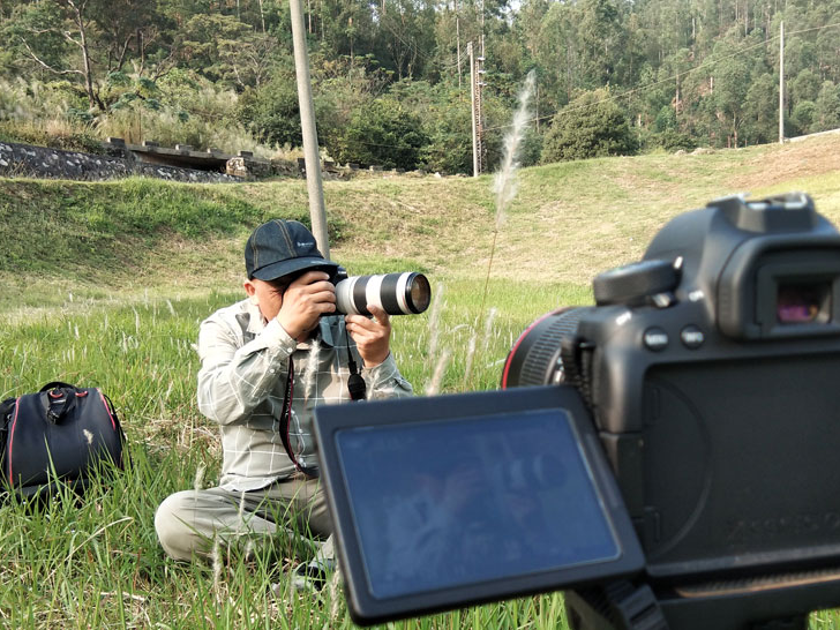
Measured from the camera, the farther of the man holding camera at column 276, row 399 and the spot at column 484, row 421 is the man holding camera at column 276, row 399.
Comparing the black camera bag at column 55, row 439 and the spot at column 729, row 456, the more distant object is the black camera bag at column 55, row 439.
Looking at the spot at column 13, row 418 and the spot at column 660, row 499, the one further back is the spot at column 13, row 418.
